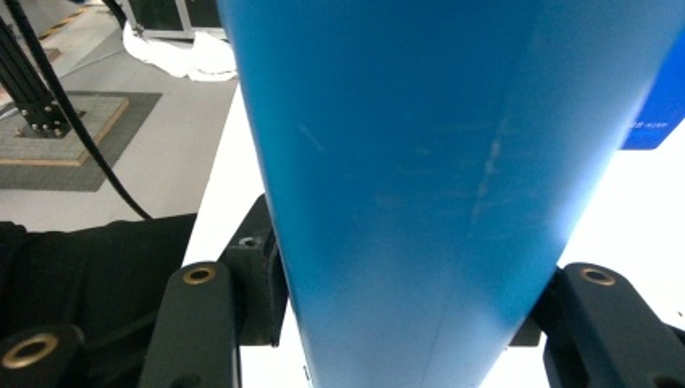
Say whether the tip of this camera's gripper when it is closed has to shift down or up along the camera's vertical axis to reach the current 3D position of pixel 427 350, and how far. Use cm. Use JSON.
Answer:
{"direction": "down", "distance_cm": 2.5}

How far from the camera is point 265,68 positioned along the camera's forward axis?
0.130 feet

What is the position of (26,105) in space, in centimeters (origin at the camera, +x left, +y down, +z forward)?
(115.8, -32.2, 128.1)

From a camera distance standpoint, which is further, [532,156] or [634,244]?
[634,244]

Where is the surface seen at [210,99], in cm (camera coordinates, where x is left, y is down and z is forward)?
(59.4, -42.6, 158.7)

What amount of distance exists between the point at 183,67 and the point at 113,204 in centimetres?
90.9

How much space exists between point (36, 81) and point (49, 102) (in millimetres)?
81

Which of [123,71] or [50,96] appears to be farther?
[123,71]

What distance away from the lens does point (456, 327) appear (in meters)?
0.066

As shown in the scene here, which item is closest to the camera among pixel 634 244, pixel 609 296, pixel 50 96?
pixel 609 296

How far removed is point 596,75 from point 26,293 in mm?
399

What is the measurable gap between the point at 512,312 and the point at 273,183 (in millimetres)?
52

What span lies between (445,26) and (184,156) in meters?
1.414

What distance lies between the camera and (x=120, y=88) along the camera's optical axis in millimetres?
1642

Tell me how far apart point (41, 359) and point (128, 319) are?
30.8cm

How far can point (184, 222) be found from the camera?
39.6 cm

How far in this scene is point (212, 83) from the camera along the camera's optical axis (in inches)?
66.35

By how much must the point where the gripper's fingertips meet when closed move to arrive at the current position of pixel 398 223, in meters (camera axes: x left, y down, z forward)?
(0.001, -0.002, -0.064)

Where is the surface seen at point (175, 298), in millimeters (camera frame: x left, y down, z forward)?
(30, 19, 63)

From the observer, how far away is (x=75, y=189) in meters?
1.177

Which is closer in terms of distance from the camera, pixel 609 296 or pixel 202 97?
pixel 609 296

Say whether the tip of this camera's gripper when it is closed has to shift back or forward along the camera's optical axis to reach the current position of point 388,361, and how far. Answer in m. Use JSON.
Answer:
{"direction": "back", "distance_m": 0.038}

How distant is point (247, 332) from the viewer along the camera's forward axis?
3.06 inches

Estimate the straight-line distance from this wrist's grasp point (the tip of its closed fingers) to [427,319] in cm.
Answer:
5.2

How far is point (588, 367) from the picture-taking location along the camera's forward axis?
5.6 centimetres

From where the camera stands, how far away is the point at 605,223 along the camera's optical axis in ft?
0.815

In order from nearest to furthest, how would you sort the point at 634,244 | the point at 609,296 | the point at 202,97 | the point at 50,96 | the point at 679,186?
the point at 609,296 → the point at 634,244 → the point at 679,186 → the point at 50,96 → the point at 202,97
